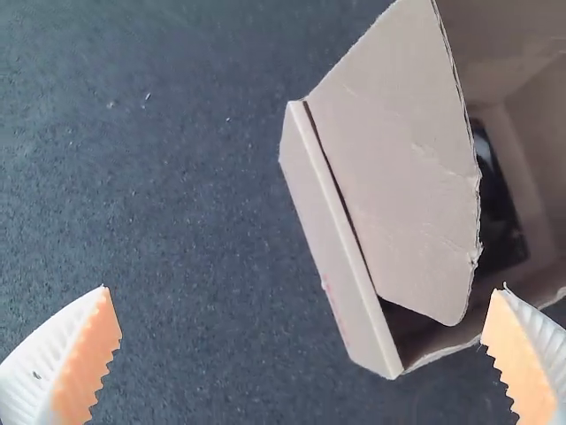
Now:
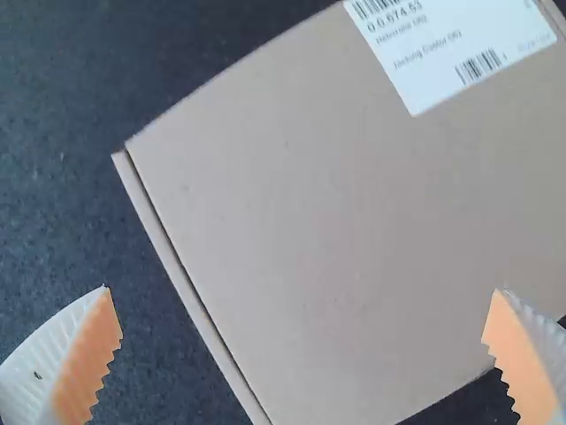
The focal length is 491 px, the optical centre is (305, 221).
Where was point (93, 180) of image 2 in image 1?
[168, 111]
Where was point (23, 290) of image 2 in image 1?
[58, 206]
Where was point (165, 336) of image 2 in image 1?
[218, 271]
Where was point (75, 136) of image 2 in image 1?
[154, 67]
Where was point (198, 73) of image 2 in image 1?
[291, 44]
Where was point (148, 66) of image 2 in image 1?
[242, 24]
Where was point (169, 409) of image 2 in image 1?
[206, 345]
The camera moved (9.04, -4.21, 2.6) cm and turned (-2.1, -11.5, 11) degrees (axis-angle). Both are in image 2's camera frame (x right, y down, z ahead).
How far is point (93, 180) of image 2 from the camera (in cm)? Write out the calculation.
Match in image 1: (168, 111)
Lens distortion: too large to triangulate
Estimated depth ≈ 27.4 cm
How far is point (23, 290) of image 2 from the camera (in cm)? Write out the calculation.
Match in image 1: (58, 206)
Lens distortion: too large to triangulate
Estimated depth ≈ 27.4 cm
